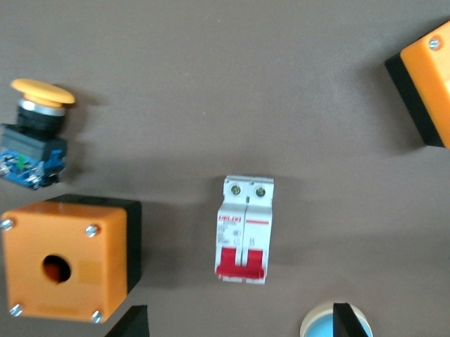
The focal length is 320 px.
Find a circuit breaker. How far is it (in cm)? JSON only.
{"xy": [242, 230], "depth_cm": 20.7}
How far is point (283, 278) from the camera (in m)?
0.283
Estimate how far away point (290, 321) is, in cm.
29.1
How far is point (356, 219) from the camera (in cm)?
26.9
